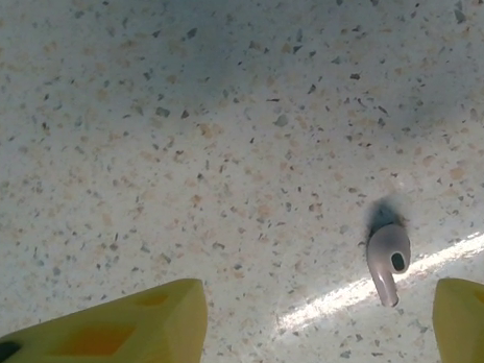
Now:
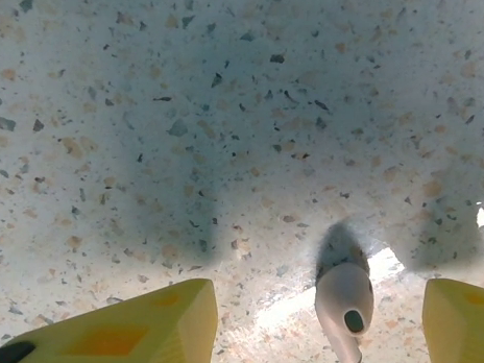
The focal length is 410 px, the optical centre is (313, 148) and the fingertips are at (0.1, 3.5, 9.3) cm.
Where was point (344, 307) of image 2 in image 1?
[391, 250]
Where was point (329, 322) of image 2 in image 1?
[377, 267]
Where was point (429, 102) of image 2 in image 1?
[457, 111]
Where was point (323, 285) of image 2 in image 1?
[374, 239]
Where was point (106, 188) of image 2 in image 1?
[225, 161]
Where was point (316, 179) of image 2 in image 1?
[374, 162]
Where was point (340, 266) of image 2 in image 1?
[387, 226]
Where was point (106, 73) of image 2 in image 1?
[237, 81]
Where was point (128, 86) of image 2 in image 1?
[251, 90]
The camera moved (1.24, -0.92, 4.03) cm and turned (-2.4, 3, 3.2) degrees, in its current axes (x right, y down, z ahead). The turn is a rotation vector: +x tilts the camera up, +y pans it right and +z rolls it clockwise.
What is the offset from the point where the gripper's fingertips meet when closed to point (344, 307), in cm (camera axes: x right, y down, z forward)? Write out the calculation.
Same point in image 1: (391, 250)
Lens distortion: small
Corrected for the turn = (391, 250) rotated by (2.4, -3, -3.2) degrees = (373, 227)
Parallax in y = 227 - 307 = -80 px
Pixels from centre = 227 - 148 = 79 px
Depth = (focal length * move down - pixels from centre * move ahead) / parallax = (410 * (-0.92) - 79 * 4.03) / (-80) = (-377.2 - 318.37) / (-80) = -695.57 / (-80) = 8.7 cm
Right of the camera = (x - centre x) * depth / focal length = (344 - 313) * 8.7 / 410 = 0.7 cm
Down from the camera = (y - centre y) * depth / focal length = (307 - 148) * 8.7 / 410 = 3.4 cm
Offset = (right, down, depth) - fingertips = (0.7, 3.4, 8.7) - (0.1, 3.5, 9.3) = (0.6, -0.1, -0.6) cm
Between the fingers? yes
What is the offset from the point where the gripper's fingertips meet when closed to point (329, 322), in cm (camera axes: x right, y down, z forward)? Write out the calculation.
Same point in image 1: (377, 267)
Lens distortion: small
Corrected for the turn = (377, 267) rotated by (2.4, -3, -3.2) degrees = (361, 245)
Parallax in y = 245 - 322 = -77 px
Pixels from centre = 245 - 148 = 97 px
Depth = (focal length * move down - pixels from centre * move ahead) / parallax = (410 * (-0.92) - 97 * 4.03) / (-77) = (-377.2 - 390.91) / (-77) = -768.11 / (-77) = 10.0 cm
Right of the camera = (x - centre x) * depth / focal length = (329 - 313) * 10.0 / 410 = 0.4 cm
Down from the camera = (y - centre y) * depth / focal length = (322 - 148) * 10.0 / 410 = 4.2 cm
Offset = (right, down, depth) - fingertips = (0.4, 4.2, 10.0) - (0.1, 3.5, 9.3) = (0.3, 0.7, 0.7) cm
Between the fingers? maybe
